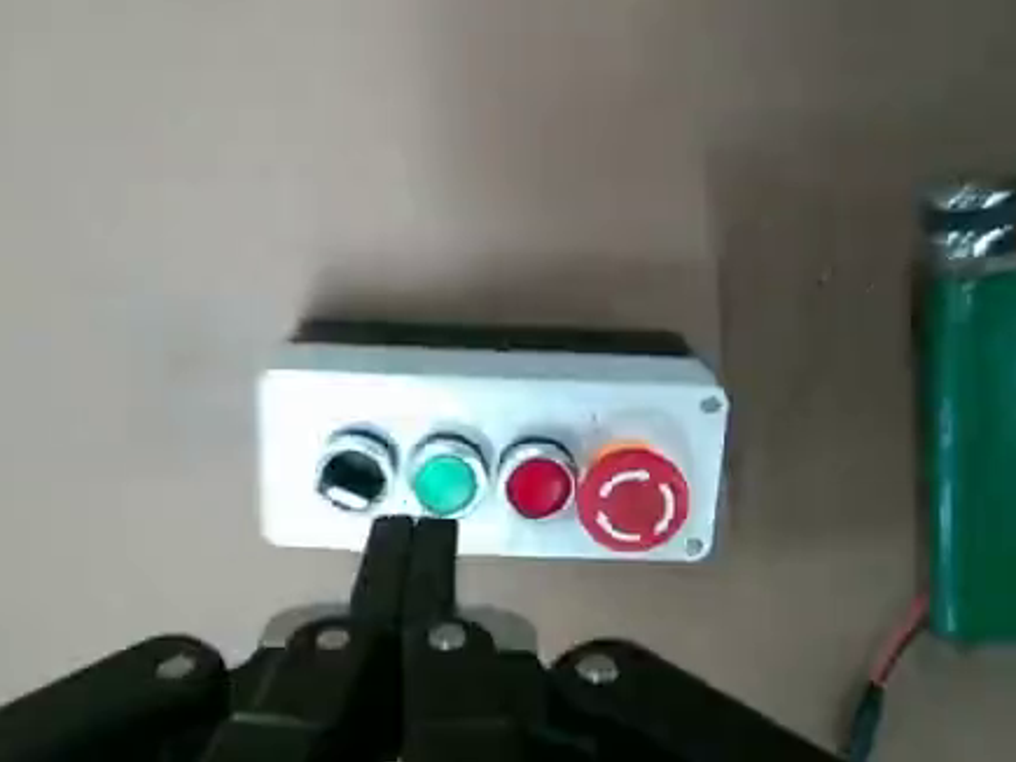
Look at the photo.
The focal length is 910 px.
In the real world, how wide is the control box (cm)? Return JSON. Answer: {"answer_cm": 9.7}
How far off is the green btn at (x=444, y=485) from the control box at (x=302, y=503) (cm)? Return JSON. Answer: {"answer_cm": 5.6}
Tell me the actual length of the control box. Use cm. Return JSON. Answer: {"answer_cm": 17.2}
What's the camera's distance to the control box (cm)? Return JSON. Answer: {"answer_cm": 33.8}
